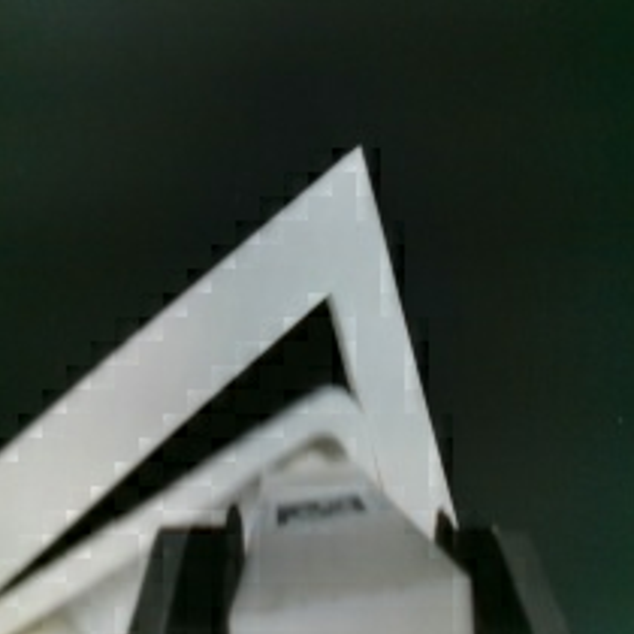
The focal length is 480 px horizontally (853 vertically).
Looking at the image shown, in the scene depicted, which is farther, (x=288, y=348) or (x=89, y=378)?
(x=288, y=348)

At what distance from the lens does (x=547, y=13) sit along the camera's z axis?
7.63 inches

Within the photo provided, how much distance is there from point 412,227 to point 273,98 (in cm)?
6.2

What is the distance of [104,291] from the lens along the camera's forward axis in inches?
7.09

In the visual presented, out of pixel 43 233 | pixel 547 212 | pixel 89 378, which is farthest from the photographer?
pixel 547 212

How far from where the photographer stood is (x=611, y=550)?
0.212 metres

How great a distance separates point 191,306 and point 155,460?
0.042 meters

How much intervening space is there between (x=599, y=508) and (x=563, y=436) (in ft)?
0.085

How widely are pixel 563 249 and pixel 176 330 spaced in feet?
0.514

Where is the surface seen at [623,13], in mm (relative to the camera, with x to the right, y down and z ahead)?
(127, -71, 198)

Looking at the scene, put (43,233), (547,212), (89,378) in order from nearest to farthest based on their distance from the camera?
(89,378)
(43,233)
(547,212)

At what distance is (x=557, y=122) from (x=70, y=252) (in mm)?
194

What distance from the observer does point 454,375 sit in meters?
0.199

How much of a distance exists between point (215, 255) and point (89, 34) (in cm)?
6.3

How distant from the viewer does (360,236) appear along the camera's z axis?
163mm

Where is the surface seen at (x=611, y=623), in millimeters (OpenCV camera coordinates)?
(131, 77, 214)

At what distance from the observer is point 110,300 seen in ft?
0.592

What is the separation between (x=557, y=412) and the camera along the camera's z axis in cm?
20.5

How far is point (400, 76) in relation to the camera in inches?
7.42

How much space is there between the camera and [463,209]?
0.640 ft

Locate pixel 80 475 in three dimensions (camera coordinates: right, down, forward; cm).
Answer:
(-7.8, 2.9, 15.7)

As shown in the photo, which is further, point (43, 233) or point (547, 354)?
point (547, 354)
